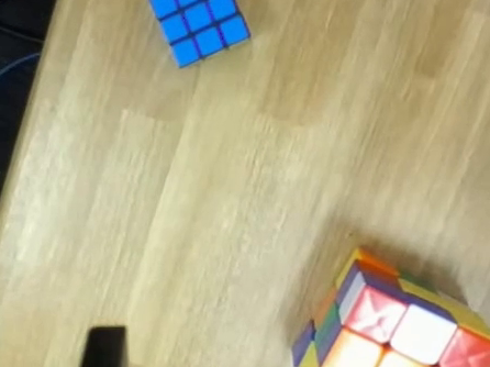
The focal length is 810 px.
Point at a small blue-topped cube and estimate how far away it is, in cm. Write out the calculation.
Position in the image: (192, 6)
Opposite edges: (162, 32), (234, 0)
Apparent size = √((234 − 162)² + (32 − 0)²) = 79 px
Real size ≈ 2.9 cm
Depth = focal length × real size / apparent size = 810 × 2.9 / 79 = 29.7 cm
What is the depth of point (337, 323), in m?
0.29
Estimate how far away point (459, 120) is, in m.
0.32
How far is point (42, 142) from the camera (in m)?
0.34
